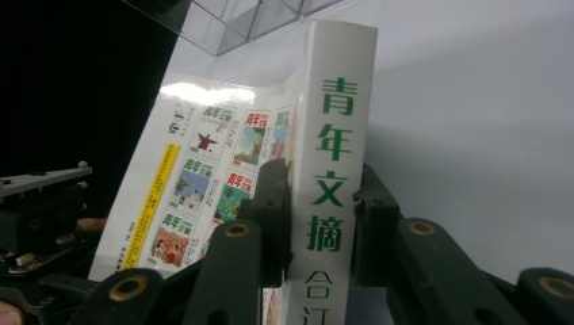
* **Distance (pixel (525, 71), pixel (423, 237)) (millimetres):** 93
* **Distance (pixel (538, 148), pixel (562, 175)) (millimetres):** 12
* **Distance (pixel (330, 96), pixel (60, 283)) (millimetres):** 189
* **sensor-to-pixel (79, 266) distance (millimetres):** 210
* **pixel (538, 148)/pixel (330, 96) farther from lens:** pixel (538, 148)
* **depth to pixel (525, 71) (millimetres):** 113
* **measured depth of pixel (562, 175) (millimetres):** 96
